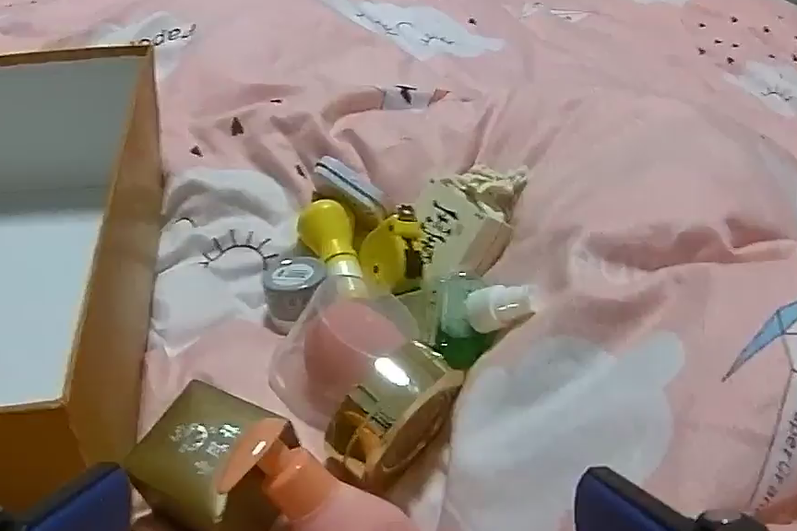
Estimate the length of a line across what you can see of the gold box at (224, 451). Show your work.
Real span ≈ 6.5 cm
Opposite edges: (177, 526), (255, 405)
Span in pixels = √((255 − 177)² + (526 − 405)²) = 144 px
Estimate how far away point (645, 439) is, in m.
0.24
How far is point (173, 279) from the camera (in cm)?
44.2
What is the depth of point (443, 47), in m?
0.79
